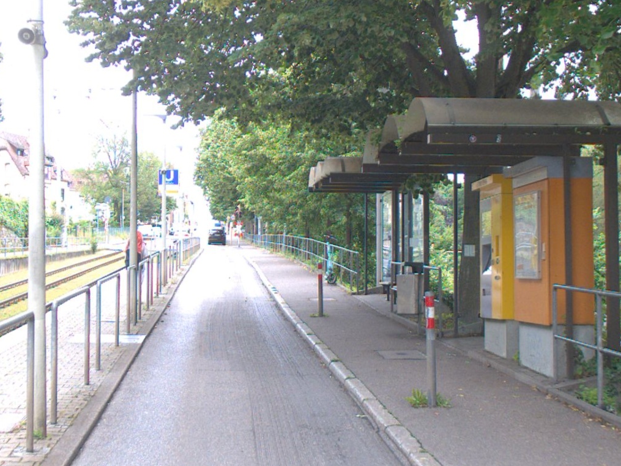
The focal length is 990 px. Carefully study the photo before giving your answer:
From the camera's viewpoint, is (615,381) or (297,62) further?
(297,62)

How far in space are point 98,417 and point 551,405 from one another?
3793 mm

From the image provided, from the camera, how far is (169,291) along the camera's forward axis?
22.7 meters

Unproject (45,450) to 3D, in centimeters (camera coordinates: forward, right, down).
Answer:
(655, -179, 140)

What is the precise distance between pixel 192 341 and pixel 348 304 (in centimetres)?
674

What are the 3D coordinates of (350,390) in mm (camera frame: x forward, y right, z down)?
(9938, 394, 1504)

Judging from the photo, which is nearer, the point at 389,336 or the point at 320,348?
the point at 320,348

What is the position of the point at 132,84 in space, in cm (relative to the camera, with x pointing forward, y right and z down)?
(1466, -267, -212)

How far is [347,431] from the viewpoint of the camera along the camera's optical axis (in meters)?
7.92

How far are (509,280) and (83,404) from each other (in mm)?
5140

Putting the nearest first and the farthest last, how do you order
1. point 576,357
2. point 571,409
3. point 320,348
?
point 571,409, point 576,357, point 320,348

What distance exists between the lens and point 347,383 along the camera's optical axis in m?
10.4

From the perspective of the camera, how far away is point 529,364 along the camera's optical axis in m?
10.5

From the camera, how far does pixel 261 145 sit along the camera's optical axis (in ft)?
127

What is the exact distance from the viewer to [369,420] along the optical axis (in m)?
8.44

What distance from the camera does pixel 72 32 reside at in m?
14.0

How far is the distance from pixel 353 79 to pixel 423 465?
11.4m

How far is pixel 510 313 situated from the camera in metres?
11.3

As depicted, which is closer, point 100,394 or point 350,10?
point 100,394

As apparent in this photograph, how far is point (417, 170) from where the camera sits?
14.0 meters

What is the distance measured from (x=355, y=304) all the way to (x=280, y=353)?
734 cm

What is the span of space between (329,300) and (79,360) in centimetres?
1030

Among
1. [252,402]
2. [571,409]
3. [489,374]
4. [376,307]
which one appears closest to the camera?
[571,409]
